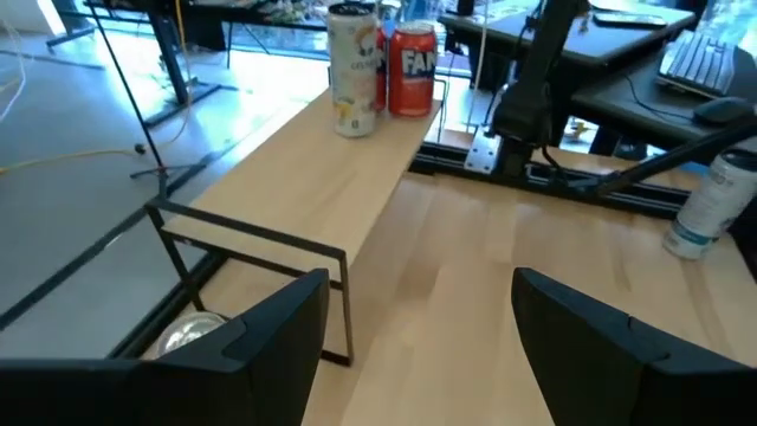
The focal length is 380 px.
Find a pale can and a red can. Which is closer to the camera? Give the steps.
Pale can: pixel (353, 69), depth ≈ 46.0 cm
Red can: pixel (412, 69), depth ≈ 51.4 cm
Comparison: 46.0 < 51.4
Answer: pale can
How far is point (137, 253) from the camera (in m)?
1.704
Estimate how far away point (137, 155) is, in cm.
235.3
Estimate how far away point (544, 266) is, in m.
0.543
